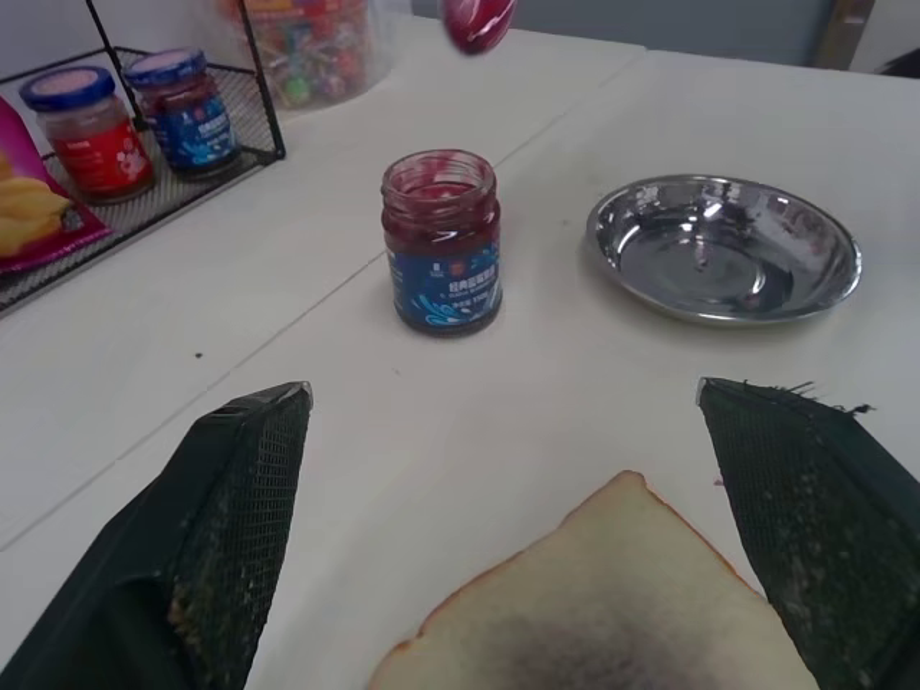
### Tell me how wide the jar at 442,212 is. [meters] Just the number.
0.053

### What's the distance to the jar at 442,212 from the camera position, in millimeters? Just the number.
246

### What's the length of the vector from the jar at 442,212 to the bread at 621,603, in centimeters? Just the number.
16.7

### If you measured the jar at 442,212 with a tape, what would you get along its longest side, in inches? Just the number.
3.5

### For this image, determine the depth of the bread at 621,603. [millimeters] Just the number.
181

